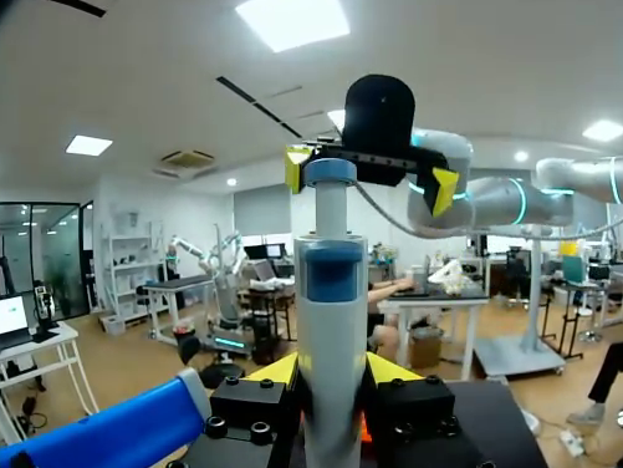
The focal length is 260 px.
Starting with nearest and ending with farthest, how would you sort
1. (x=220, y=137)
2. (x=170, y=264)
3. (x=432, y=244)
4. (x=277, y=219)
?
(x=170, y=264) < (x=220, y=137) < (x=432, y=244) < (x=277, y=219)

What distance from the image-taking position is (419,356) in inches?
78.73

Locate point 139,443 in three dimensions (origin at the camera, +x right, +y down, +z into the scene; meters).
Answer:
(-0.170, 0.190, 0.149)

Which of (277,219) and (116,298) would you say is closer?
(116,298)

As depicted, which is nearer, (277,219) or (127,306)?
(127,306)

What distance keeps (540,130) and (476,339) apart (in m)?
2.98

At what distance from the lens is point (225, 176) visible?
480.3 cm

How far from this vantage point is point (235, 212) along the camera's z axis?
255.04 inches

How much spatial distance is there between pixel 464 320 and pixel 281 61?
370.9cm

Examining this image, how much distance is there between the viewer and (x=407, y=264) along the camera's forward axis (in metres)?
5.00

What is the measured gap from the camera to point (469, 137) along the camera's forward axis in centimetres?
313.8

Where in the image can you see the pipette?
(328, 342)

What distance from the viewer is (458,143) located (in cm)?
33.5

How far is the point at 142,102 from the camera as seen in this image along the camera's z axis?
1.96 m

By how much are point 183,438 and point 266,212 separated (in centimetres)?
611.0

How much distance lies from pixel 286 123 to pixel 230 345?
2621 mm

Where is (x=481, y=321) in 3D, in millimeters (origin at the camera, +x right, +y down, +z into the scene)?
(2295, 1150, 2889)

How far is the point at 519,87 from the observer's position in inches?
67.50
